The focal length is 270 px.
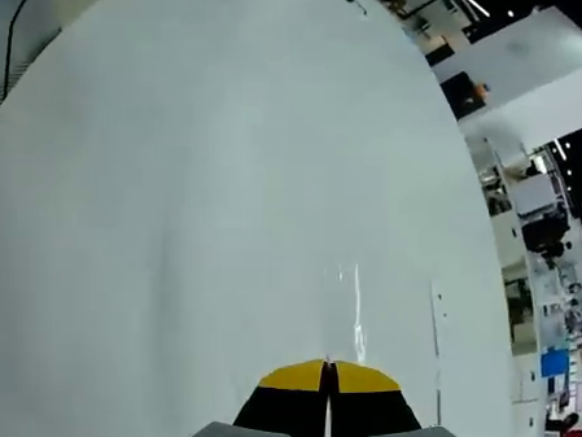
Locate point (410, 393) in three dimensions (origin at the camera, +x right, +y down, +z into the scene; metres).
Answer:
(0.147, 0.226, 0.275)

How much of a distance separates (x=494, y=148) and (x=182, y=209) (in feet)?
9.169

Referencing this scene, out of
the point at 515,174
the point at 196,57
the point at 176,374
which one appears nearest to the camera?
the point at 176,374

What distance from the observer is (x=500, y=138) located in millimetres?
2212

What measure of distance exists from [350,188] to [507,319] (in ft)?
2.658

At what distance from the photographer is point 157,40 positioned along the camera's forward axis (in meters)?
0.233

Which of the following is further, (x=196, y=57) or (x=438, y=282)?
(x=438, y=282)

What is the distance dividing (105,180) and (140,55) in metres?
0.148

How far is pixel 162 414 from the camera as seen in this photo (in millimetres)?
136

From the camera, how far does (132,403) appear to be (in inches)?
5.02

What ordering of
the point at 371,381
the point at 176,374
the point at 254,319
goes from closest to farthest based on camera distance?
the point at 371,381 → the point at 176,374 → the point at 254,319

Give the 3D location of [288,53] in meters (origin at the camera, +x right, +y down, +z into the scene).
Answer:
(-0.011, -0.253, 0.367)

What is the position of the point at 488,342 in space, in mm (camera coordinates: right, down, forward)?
(471, 304, 487)

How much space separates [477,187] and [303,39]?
2.700 feet

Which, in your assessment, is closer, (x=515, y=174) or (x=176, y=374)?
(x=176, y=374)

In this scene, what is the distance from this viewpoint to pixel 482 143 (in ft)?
7.652

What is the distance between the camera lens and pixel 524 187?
1.771 m

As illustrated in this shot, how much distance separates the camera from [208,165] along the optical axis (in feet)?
0.751

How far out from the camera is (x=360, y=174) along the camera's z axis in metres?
0.363

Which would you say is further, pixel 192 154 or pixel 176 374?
pixel 192 154

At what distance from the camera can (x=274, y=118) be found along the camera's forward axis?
29.9 centimetres

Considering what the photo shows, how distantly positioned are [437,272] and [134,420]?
1.518ft

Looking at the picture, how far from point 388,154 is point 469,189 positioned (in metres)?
0.500
